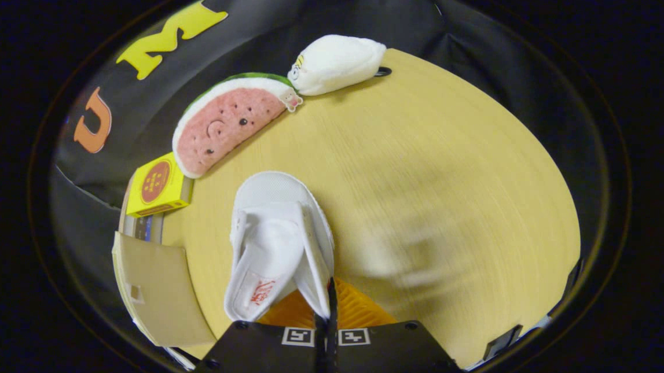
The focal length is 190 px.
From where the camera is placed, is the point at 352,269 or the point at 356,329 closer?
the point at 356,329

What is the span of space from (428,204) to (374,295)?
0.403 ft

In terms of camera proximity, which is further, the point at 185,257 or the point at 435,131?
the point at 185,257

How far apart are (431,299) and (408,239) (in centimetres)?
7.8

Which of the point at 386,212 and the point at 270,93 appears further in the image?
the point at 270,93

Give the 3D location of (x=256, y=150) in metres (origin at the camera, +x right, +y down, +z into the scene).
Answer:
(-0.143, -0.080, 0.329)

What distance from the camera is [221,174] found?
33.7 centimetres

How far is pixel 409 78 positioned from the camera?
0.962 ft

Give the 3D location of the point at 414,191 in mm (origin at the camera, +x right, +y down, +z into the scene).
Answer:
(92, 5, 195)

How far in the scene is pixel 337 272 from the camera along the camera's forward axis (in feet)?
0.569

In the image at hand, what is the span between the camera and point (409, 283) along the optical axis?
14.5 cm

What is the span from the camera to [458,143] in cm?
20.3

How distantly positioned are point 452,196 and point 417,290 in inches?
4.76

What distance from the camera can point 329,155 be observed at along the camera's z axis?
0.857 feet

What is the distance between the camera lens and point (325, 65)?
0.247 m

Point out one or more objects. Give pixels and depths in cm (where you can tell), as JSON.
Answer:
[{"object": "white canvas shoe", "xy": [277, 241]}, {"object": "yellow carton", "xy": [158, 186]}, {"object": "white plush", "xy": [337, 62], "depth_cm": 24.2}, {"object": "orange insole", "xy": [355, 313], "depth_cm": 8.1}, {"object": "light wooden table", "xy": [447, 189], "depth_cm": 18.2}, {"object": "watermelon-slice plush", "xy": [227, 122], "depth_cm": 27.7}]

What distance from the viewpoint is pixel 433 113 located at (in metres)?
0.238

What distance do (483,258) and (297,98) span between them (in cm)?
40.2
